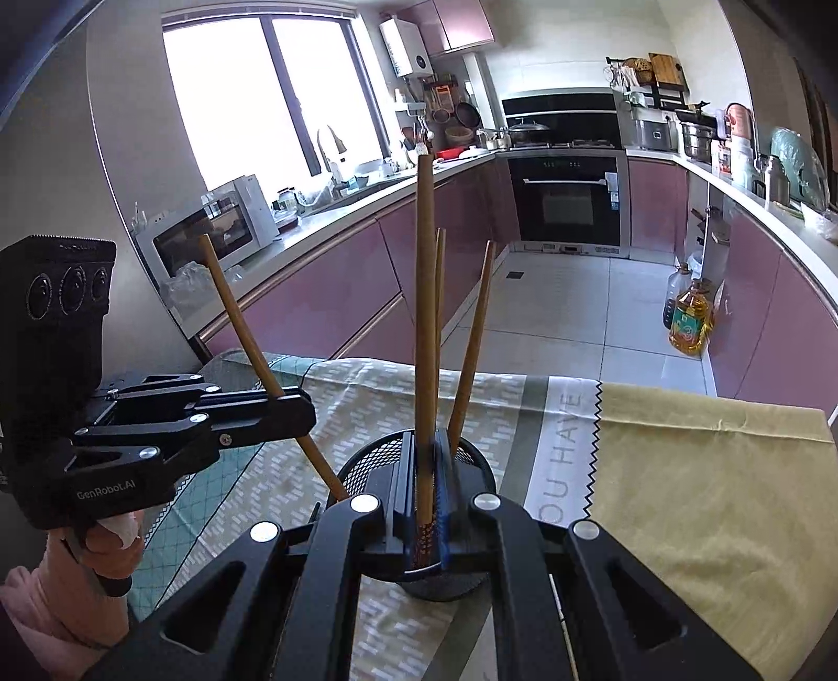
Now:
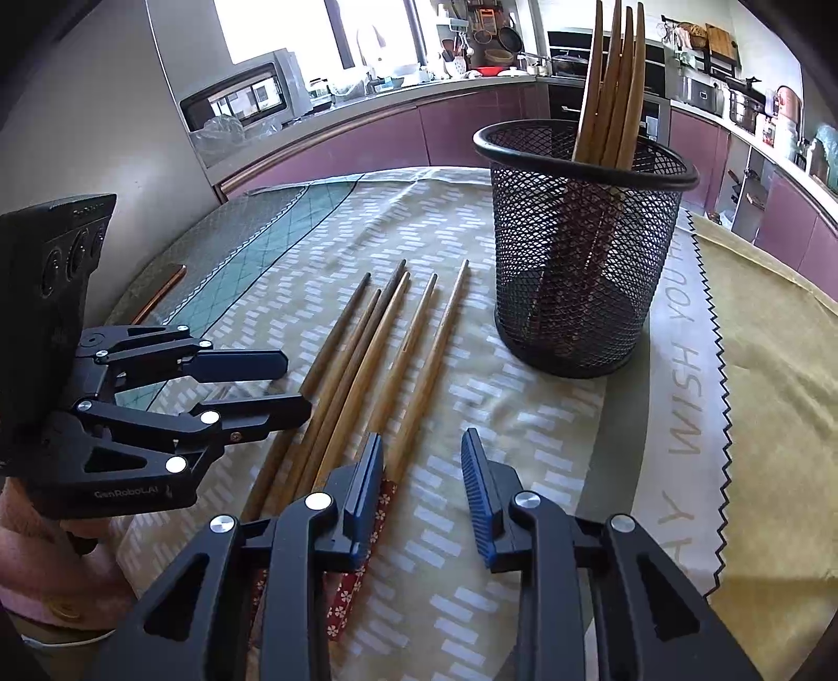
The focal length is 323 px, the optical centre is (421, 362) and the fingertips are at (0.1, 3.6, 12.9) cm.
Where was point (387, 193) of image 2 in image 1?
[327, 396]
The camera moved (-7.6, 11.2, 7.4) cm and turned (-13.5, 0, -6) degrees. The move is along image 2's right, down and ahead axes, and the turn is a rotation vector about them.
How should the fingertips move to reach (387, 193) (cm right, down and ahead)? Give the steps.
Same point in image 1: (327, 396)
Lens distortion: too large to triangulate
Estimated depth ≈ 29.1 cm
Right of the camera ≈ -3.4 cm
Down from the camera ≈ -17.1 cm
From the fingertips = (right, down, depth) - fingertips = (-3.4, -17.1, 29.1) - (0.1, 3.6, 12.9) = (-3.5, -20.7, 16.2) cm
Would closing now pinch that exact spot? no
